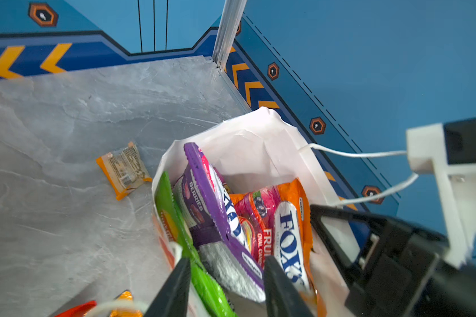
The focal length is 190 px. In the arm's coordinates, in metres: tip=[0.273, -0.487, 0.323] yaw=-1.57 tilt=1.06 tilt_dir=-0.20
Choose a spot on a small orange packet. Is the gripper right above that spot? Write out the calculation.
Small orange packet: at (125, 168)
Spot straight below the gripper: (168, 284)
Error right in the image ≈ -0.113 m
Error up in the image ≈ 0.184 m
Image right, in the arm's axes = (cos(yaw), sin(yaw)) = (cos(-1.57), sin(-1.57)) = (0.001, -1.000)
Image up, in the arm's axes = (-sin(yaw), cos(yaw)) = (1.000, 0.001)
Move = error right · image right + error up · image up = -0.113 · (0.001, -1.000) + 0.184 · (1.000, 0.001) = (0.184, 0.113) m
Goal = tip + move = (0.273, -0.487) + (0.184, 0.113) = (0.457, -0.374) m
Length of the move = √(0.184² + 0.113²) = 0.216 m
Lined up (within 0.02 m)? 0.216 ≥ 0.02, so no
